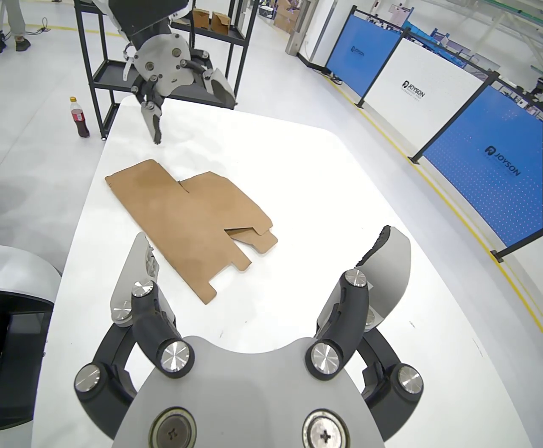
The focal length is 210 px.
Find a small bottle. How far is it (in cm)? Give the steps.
Location: (78, 116)
Edge pixels: (71, 96), (85, 137)
Size in pixels = √((85 - 71)² + (137 - 96)²) = 43 px
True size ≈ 23.2 cm
Depth = focal length · true size / size in pixels = 210 · 23.2 / 43 = 113.3 cm
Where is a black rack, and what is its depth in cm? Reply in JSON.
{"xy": [108, 77], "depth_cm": 108.9}
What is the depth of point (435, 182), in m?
2.285
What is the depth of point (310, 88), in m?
2.981
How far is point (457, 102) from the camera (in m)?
2.051
